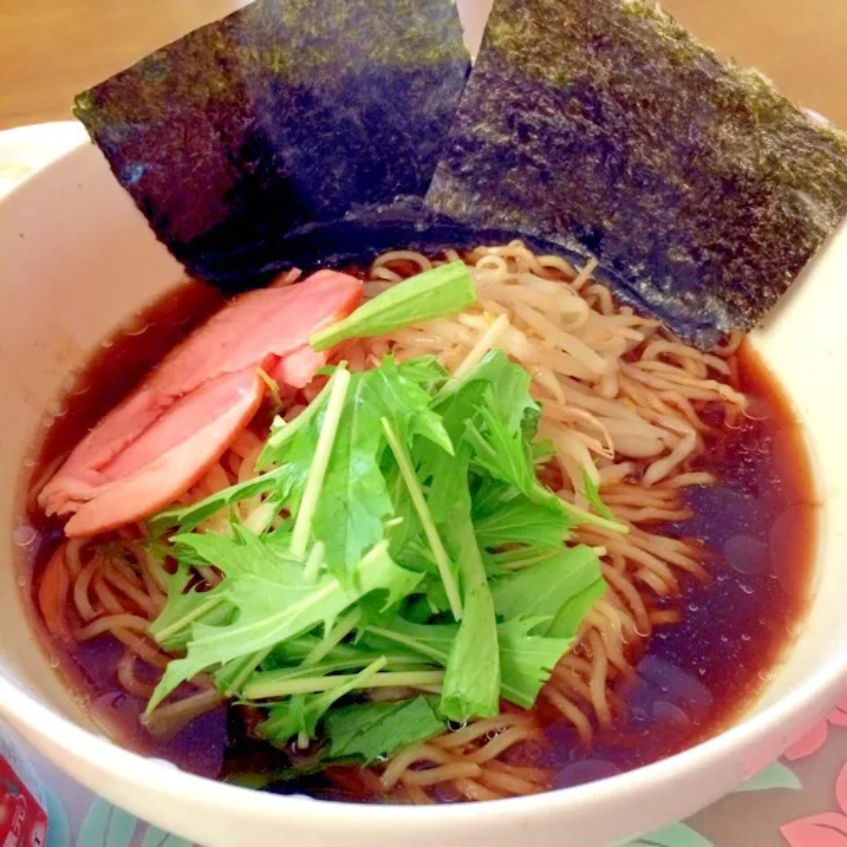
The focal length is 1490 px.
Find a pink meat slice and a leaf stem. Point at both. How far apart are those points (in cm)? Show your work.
Pink meat slice: pixel (194, 404), depth: about 33.9 cm
Leaf stem: pixel (424, 519), depth: about 26.5 cm
Gap across the image: about 5.7 cm
Depth gap = 33.9 - 26.5 = 7.4 cm
Straight-line distance = sqrt(gap across the image^2 + depth gap^2) = sqrt(5.7^2 + 7.4^2) = 9.3 cm
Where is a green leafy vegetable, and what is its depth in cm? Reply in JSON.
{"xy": [279, 612], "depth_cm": 26.3}
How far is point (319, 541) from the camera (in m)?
0.26
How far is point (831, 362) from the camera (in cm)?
34.4
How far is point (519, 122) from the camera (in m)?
0.37
